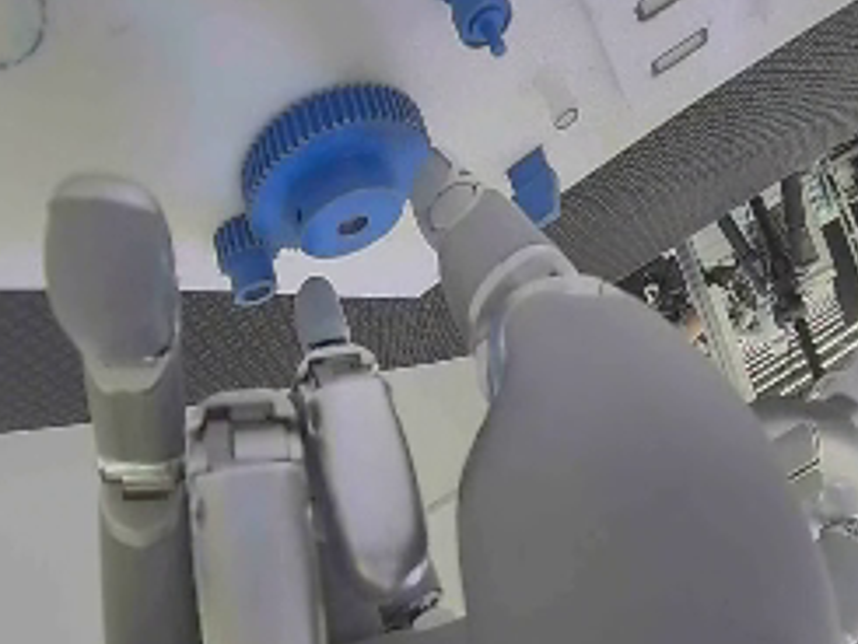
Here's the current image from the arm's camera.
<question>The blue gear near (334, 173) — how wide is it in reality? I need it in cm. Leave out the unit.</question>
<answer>6</answer>
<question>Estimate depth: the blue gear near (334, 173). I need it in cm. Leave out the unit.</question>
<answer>13</answer>
